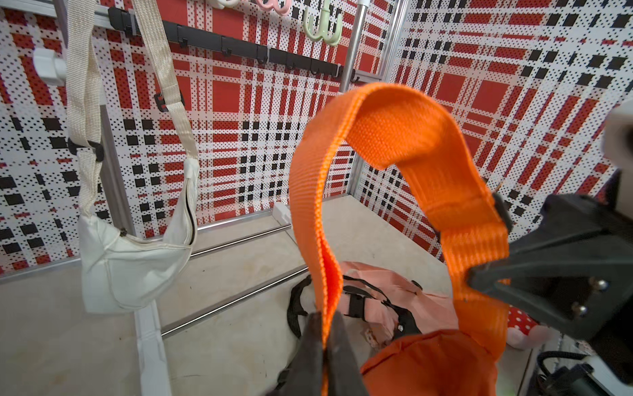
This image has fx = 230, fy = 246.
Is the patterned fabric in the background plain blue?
No, it is a plaid pattern of red, white and black.
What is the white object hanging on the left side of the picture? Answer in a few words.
A white bag with a strap
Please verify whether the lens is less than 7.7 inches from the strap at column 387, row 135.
Yes.
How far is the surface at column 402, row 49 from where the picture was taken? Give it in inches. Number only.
31.1
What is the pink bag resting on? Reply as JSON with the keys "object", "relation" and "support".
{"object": "pink bag", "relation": "on", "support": "floor"}
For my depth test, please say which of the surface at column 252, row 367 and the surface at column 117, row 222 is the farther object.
surface at column 252, row 367
